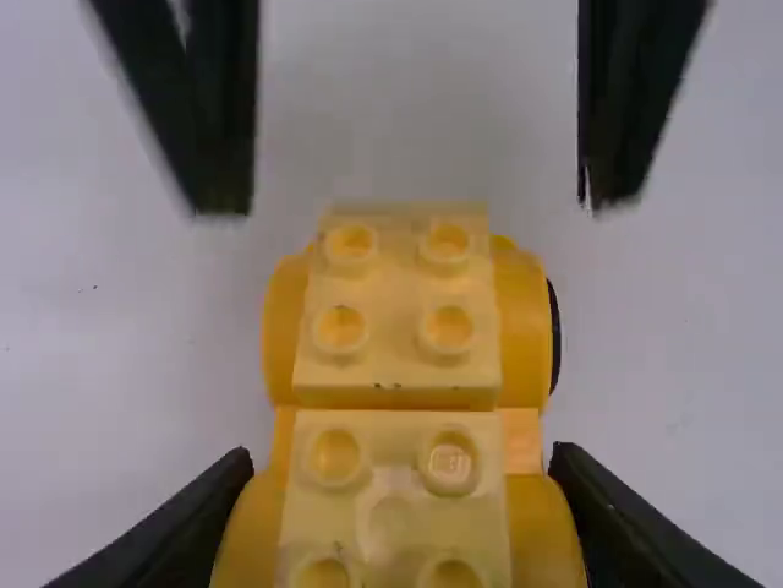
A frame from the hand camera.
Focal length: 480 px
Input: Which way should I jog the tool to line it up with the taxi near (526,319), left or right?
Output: To reach the taxi near (526,319), the hand has to go right.
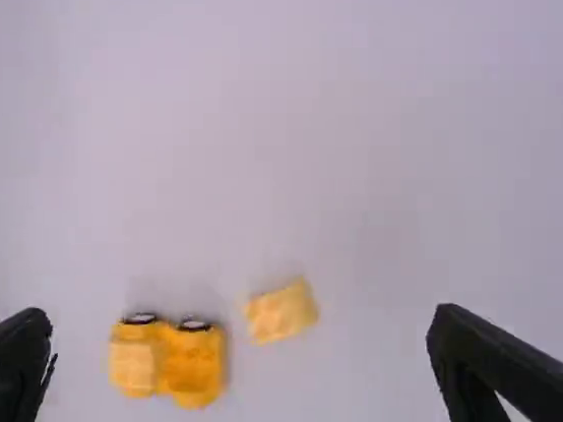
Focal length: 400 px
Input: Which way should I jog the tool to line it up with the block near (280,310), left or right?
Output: To reach the block near (280,310), the hand has to go right.
